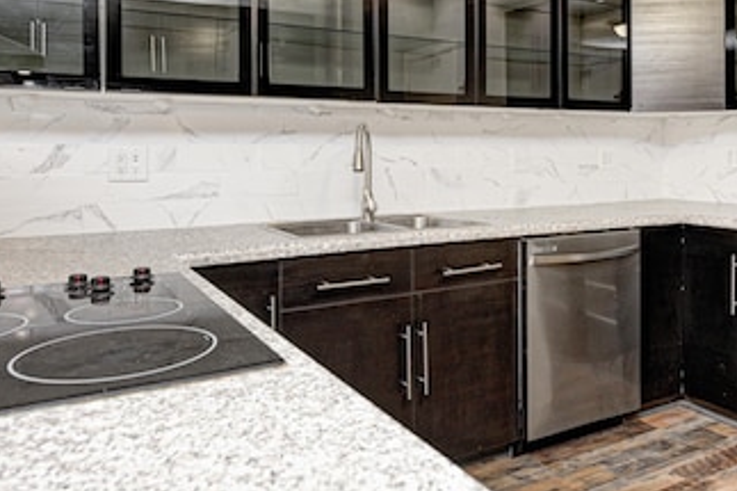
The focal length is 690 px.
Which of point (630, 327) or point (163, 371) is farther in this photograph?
point (630, 327)

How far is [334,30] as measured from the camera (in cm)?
265

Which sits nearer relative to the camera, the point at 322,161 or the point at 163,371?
the point at 163,371

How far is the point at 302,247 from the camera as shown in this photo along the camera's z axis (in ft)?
7.69

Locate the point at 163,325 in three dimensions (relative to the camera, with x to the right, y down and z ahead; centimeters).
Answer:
(-37, 14, 137)

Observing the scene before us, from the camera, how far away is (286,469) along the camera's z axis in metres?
0.73

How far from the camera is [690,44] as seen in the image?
10.6ft

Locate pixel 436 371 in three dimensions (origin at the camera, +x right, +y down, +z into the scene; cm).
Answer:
(26, 45, 263)

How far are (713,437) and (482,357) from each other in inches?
43.6

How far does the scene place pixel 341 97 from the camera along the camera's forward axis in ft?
8.78

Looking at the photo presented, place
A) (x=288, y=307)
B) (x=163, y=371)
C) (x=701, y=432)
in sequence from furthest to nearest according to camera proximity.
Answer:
(x=701, y=432) > (x=288, y=307) > (x=163, y=371)

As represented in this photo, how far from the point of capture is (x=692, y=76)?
10.7 ft

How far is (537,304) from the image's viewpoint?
278 centimetres

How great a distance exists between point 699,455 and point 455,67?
1866 millimetres

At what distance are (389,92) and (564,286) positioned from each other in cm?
107

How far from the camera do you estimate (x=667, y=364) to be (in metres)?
3.16

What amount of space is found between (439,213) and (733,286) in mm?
1345

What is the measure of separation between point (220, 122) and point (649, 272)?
1.99 meters

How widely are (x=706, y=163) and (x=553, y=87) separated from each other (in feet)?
3.95

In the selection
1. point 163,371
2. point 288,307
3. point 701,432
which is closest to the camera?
point 163,371

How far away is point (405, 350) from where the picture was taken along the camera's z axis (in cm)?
256

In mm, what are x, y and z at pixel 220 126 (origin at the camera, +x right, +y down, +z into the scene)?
(-592, -490, 2849)

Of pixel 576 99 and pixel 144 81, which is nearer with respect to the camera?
pixel 144 81
